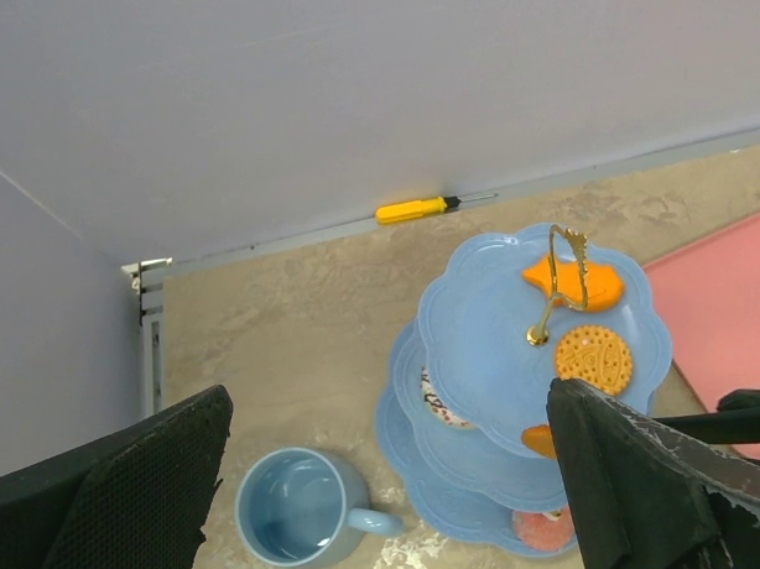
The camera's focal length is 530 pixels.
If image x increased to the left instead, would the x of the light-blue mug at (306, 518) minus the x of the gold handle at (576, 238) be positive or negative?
positive
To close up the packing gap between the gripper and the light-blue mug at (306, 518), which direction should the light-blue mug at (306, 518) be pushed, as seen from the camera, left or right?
right
